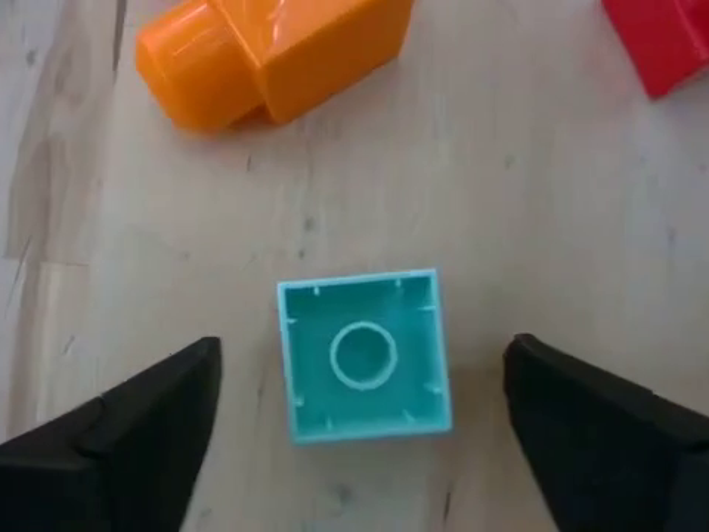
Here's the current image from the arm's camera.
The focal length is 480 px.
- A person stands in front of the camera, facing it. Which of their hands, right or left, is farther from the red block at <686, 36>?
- right
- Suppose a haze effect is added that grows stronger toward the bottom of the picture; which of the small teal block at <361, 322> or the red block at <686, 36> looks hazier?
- the small teal block
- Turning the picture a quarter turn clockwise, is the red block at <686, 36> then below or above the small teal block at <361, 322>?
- below
